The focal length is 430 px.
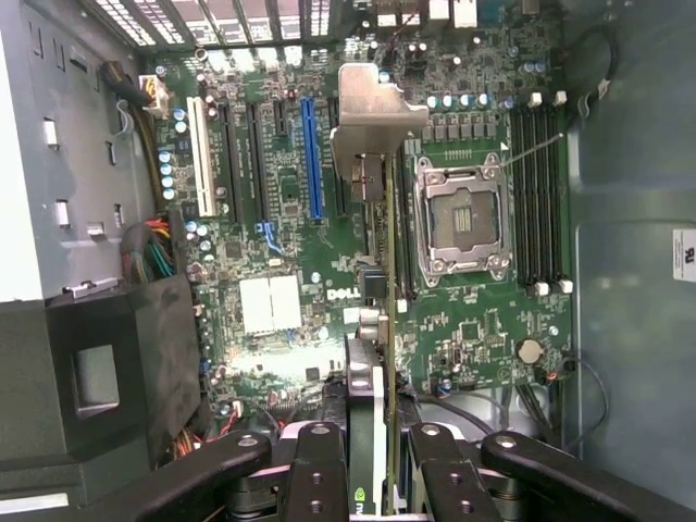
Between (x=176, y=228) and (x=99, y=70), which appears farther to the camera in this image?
(x=176, y=228)

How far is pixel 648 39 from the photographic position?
25.4 cm

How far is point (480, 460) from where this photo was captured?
0.099 meters

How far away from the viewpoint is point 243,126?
325 millimetres

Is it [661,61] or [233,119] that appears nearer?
[661,61]

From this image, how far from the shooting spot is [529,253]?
350 millimetres

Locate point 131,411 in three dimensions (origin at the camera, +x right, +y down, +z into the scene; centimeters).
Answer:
(-10.9, 7.4, 21.5)

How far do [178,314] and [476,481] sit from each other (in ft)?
0.793

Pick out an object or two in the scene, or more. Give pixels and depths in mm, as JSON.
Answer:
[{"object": "gpu", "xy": [370, 401], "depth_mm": 128}, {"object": "green board", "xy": [271, 219], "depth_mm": 332}]

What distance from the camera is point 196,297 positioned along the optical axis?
0.329 m

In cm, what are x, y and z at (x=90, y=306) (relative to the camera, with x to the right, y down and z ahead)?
(-12.0, 1.9, 20.0)

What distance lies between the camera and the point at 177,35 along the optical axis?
291mm

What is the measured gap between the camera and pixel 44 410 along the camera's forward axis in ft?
0.616

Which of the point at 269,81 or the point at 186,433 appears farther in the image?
the point at 269,81

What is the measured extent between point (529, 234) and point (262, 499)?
31.5cm

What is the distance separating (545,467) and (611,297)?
271 millimetres

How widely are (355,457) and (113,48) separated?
0.294 metres

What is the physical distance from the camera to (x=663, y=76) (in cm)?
24.6
